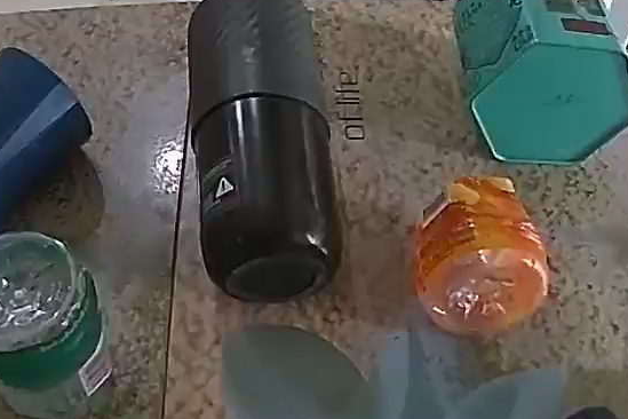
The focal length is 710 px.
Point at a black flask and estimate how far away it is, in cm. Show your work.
Position in the image: (255, 77)
Opposite edges: (193, 148), (329, 135)
Apparent size = sqrt((329 - 193)**2 + (148 - 135)**2) = 137 px
True size ~ 6.9 cm
Depth = focal length * true size / apparent size = 710 * 6.9 / 137 = 35.8 cm
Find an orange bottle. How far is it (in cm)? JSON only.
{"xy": [477, 247], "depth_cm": 30.2}
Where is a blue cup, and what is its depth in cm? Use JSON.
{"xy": [14, 124], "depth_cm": 36.3}
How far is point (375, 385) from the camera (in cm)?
33.2
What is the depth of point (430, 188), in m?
0.41
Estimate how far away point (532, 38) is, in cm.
34.2
